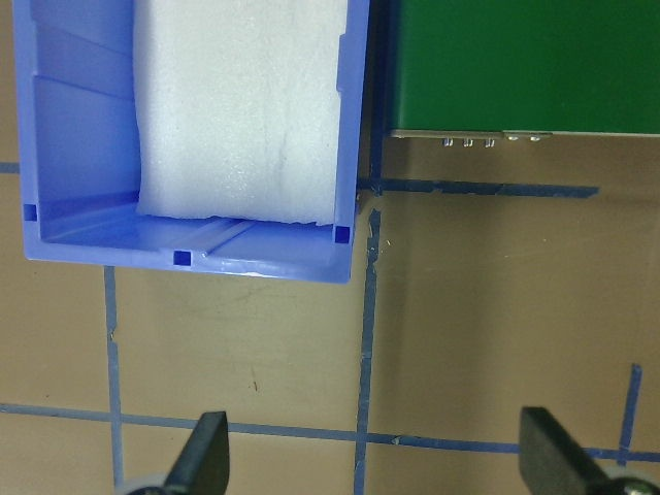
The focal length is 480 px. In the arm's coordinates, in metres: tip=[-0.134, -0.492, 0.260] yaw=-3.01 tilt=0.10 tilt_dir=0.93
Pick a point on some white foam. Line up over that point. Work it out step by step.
White foam: pixel (237, 97)
Going straight down, the gripper lands at: (368, 262)
Offset right in the image ≈ -0.105 m
Offset up in the image ≈ 0.137 m
Image right, in the arm's axes = (cos(yaw), sin(yaw)) = (cos(-3.01), sin(-3.01)) = (-0.991, -0.131)
Image up, in the arm's axes = (-sin(yaw), cos(yaw)) = (0.131, -0.991)
Move = offset right · image right + offset up · image up = -0.105 · (-0.991, -0.131) + 0.137 · (0.131, -0.991) = (0.122, -0.122) m
New position = tip + move = (-0.134, -0.492) + (0.122, -0.122) = (-0.012, -0.614) m
Distance to move = √(0.122² + (-0.122)²) = 0.173 m
Already lined up (within 0.02 m)? 0.173 ≥ 0.02, so no
